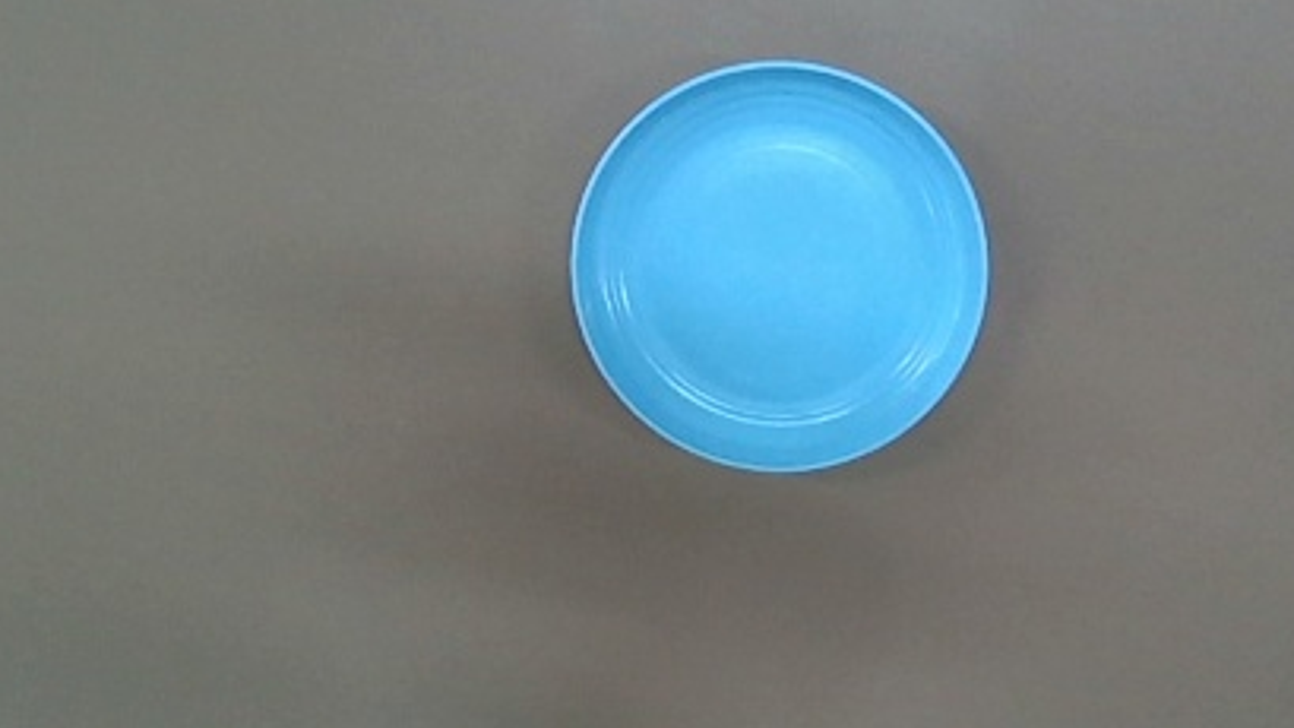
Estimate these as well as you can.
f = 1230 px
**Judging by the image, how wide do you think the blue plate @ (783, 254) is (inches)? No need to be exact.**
Approximately 8 in.

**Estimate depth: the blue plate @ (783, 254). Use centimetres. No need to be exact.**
60 cm from the camera.

